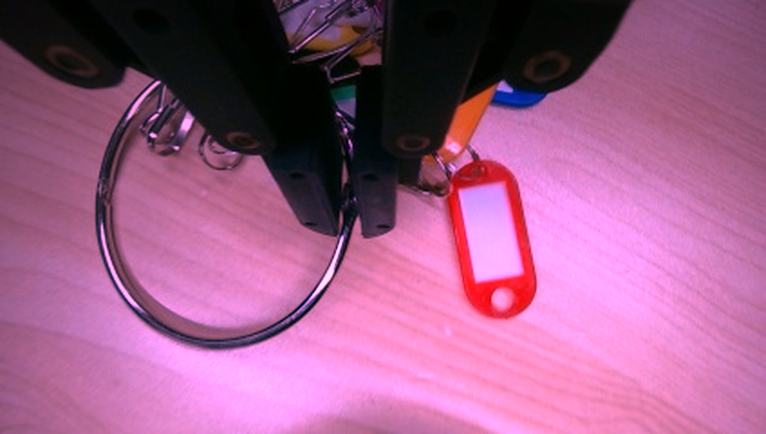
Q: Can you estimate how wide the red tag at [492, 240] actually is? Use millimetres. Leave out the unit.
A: 21
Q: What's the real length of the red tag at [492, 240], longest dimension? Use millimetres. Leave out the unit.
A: 48
